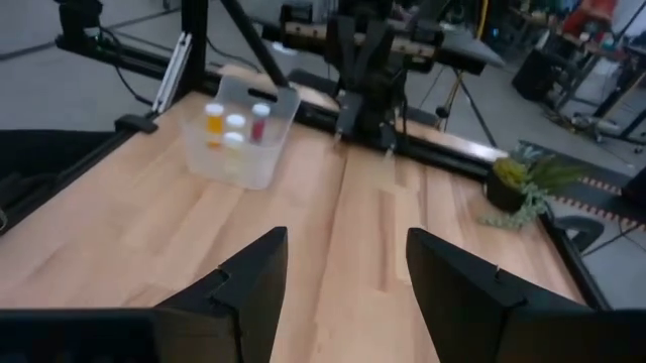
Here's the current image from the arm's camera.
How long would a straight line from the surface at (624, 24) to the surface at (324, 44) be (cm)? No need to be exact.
521
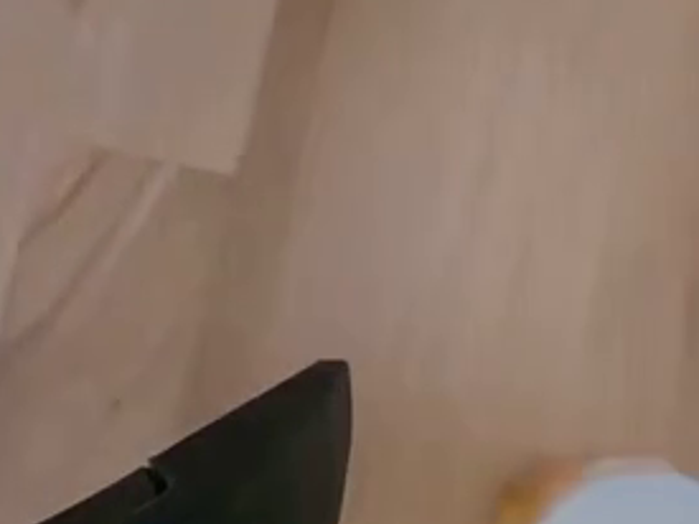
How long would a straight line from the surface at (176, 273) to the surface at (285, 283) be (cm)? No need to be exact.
3
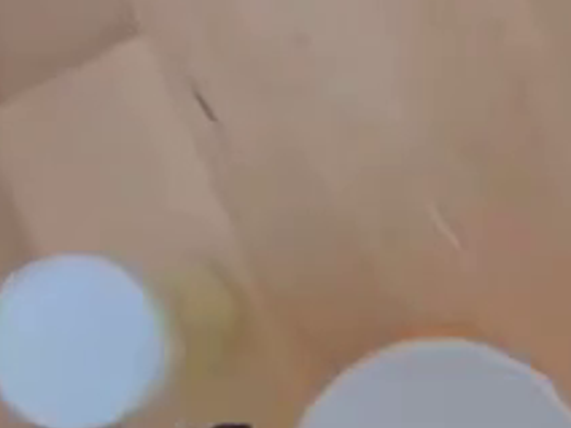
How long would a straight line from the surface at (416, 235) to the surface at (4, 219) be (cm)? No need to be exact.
9
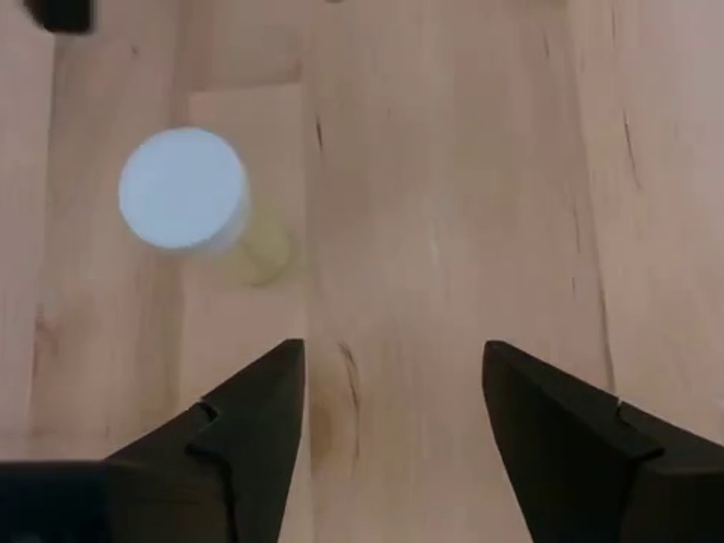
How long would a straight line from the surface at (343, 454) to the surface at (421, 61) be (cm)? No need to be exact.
13
